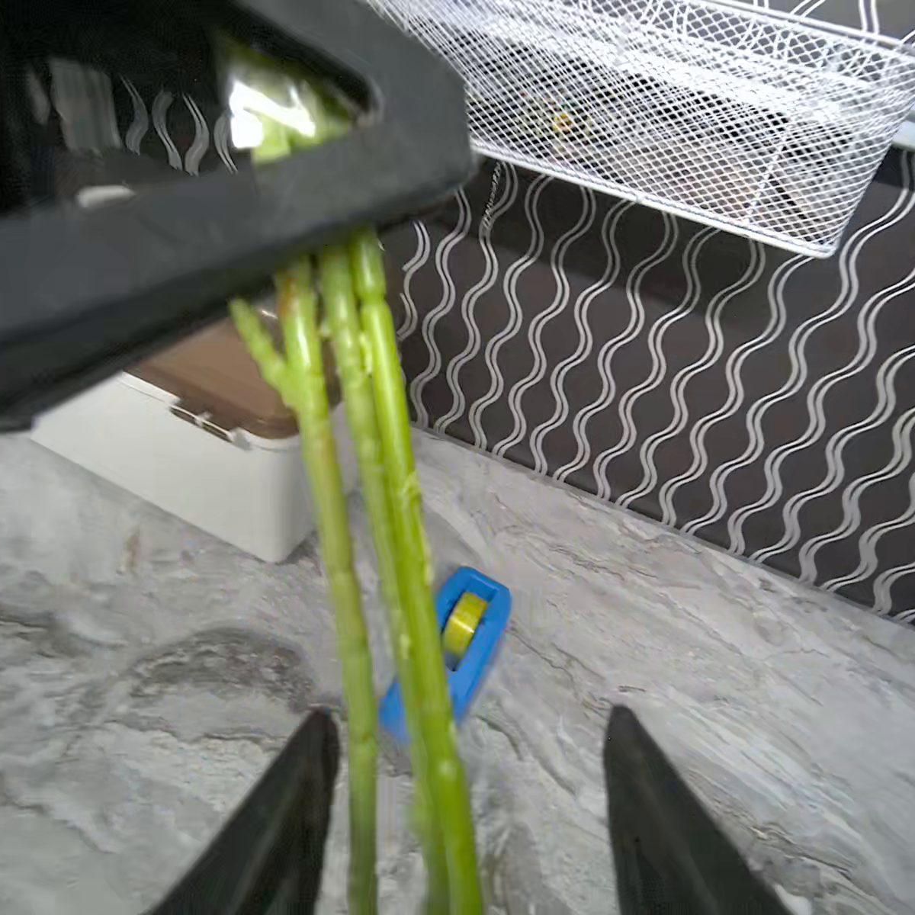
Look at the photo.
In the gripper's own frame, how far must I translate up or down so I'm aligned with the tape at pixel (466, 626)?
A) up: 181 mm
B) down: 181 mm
B
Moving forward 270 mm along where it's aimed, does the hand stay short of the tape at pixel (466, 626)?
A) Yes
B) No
B
